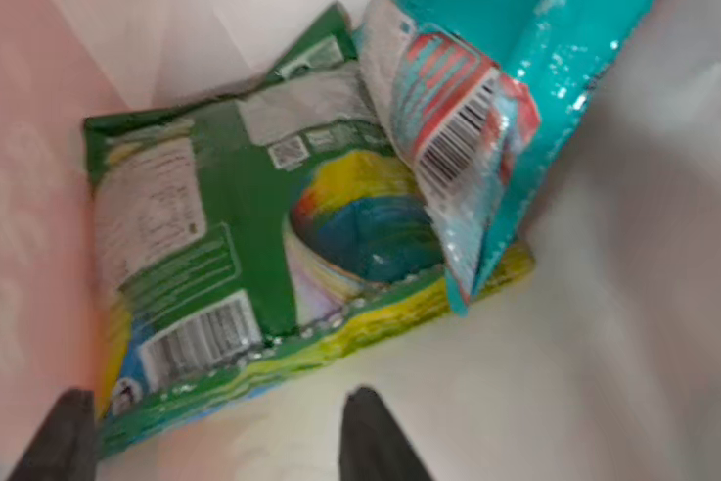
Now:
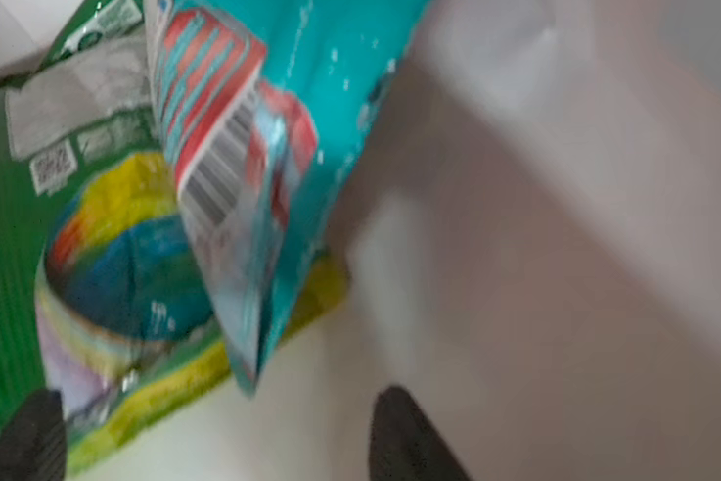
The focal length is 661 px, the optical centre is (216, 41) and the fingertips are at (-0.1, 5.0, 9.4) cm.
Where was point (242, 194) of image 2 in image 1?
[476, 155]
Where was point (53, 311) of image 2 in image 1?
[297, 248]
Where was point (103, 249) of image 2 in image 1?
[333, 213]
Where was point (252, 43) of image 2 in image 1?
[482, 58]
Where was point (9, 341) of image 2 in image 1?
[265, 263]
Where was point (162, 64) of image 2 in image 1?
[404, 71]
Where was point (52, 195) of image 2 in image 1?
[290, 171]
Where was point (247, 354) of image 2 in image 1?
[464, 280]
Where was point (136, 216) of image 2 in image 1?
[359, 194]
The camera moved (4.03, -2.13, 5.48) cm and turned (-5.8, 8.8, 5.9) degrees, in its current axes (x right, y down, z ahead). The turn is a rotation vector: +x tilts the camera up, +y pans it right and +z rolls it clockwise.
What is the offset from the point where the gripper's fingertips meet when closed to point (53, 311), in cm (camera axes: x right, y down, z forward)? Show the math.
Same point in image 1: (297, 248)
Lens distortion: small
With the camera's turn undone = (297, 248) rotated by (5.8, -8.8, -5.9) degrees = (211, 171)
Shift in x = 211 - 53 = 158 px
Pixels from centre = 211 - 216 = -5 px
Depth = (focal length · move right - pixels from centre · move ahead) / shift = (661 · 4.03 - (-5) · 5.48) / 158 = (2663.83 - (-27.4)) / 158 = 2691.23 / 158 = 17.0 cm
Right of the camera ≈ -4.2 cm
Down from the camera ≈ 6.5 cm
From the fingertips = (right, down, depth) - fingertips = (-4.2, 6.5, 17.0) - (-0.1, 5.0, 9.4) = (-4.1, 1.5, 7.6) cm
Between the fingers? no
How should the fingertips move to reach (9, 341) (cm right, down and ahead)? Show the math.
Same point in image 1: (265, 263)
Lens distortion: small
With the camera's turn undone = (265, 263) rotated by (5.8, -8.8, -5.9) degrees = (182, 190)
Shift in x = 182 - 9 = 173 px
Pixels from centre = 182 - 216 = -34 px
Depth = (focal length · move right - pixels from centre · move ahead) / shift = (661 · 4.03 - (-34) · 5.48) / 173 = (2663.83 - (-186.32)) / 173 = 2850.15 / 173 = 16.5 cm
Right of the camera ≈ -5.2 cm
Down from the camera ≈ 7.0 cm
From the fingertips = (right, down, depth) - fingertips = (-5.2, 7.0, 16.5) - (-0.1, 5.0, 9.4) = (-5.1, 2.0, 7.1) cm
Between the fingers? no
